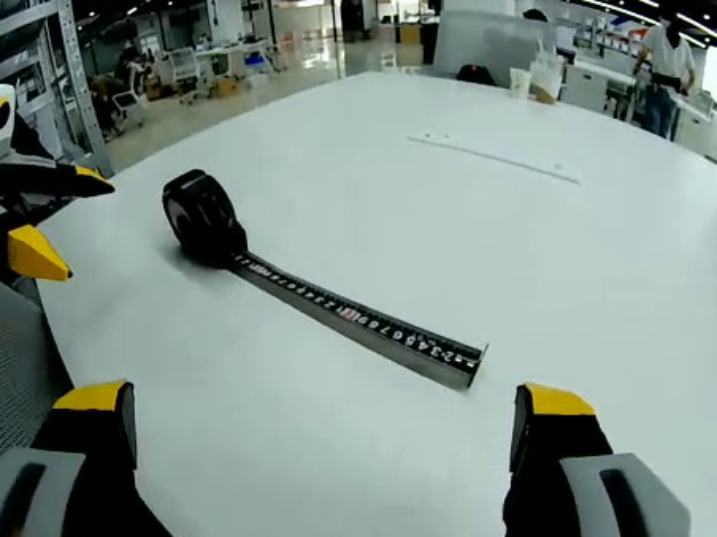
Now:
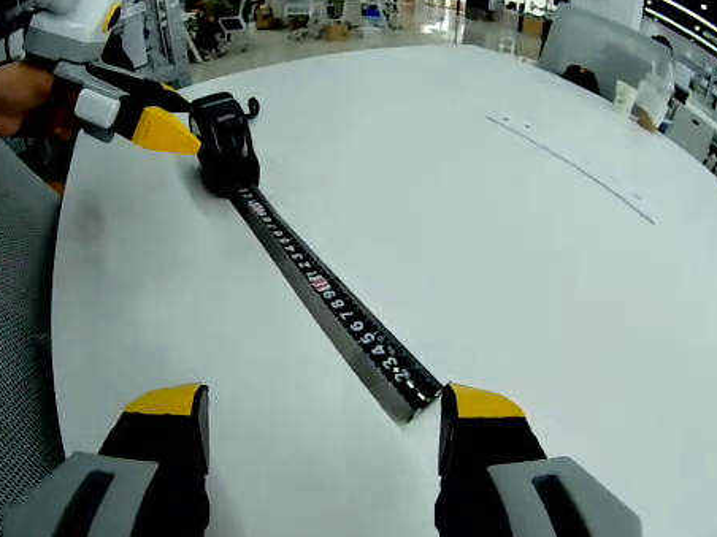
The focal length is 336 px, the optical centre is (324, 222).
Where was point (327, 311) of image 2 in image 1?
[367, 333]
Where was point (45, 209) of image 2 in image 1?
[31, 322]
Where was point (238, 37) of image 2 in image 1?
[134, 112]
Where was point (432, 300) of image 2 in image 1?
[437, 297]
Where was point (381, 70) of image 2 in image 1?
[300, 118]
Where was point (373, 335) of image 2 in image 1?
[413, 336]
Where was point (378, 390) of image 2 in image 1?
[434, 373]
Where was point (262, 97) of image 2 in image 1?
[203, 167]
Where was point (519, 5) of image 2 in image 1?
[393, 17]
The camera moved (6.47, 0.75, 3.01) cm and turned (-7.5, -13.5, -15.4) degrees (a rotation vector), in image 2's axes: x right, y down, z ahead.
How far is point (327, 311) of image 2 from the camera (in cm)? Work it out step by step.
In image 1: (367, 333)
Lens distortion: small
With the camera's turn undone = (367, 333) rotated by (7.5, 13.5, 15.4) degrees = (421, 309)
Parallax in x = 421 - 327 = 94 px
Pixels from centre = 421 - 324 = 97 px
Depth = (focal length * move right - pixels from centre * move ahead) / parallax = (336 * 6.47 - 97 * 3.01) / 94 = (2173.92 - 291.97) / 94 = 1881.95 / 94 = 20.0 cm
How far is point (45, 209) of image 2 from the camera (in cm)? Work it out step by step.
In image 1: (31, 322)
Lens distortion: too large to triangulate
Estimated depth ~ 30.1 cm
